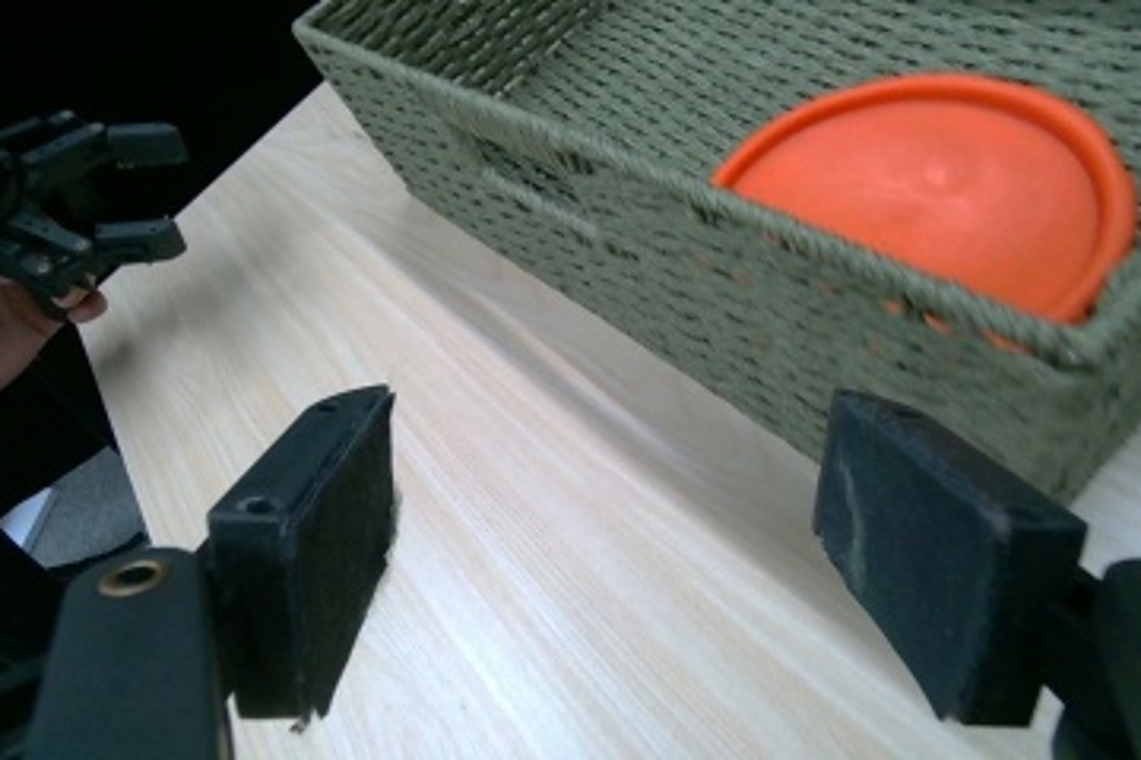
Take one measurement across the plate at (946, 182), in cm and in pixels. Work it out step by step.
Actual size ≈ 13.3 cm
Opposite edges: (799, 108), (1132, 241)
Size in the image = sqrt((1132 - 799)^2 + (241 - 108)^2) = 359 px
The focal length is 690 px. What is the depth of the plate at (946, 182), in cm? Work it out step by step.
Depth = focal length * actual size / size in the image = 690 * 13.3 / 359 = 25.6 cm
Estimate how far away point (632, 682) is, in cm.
23.4
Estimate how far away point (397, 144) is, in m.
0.38
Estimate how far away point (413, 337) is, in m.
0.38
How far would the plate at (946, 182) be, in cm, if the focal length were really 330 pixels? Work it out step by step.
Depth = focal length * actual size / size in the image = 330 * 13.3 / 359 = 12.2 cm
